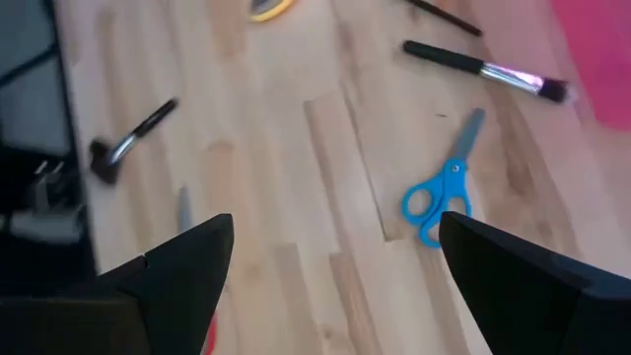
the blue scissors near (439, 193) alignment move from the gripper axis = Right: 9.9 cm; down: 5.9 cm
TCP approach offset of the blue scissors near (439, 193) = 16.3 cm
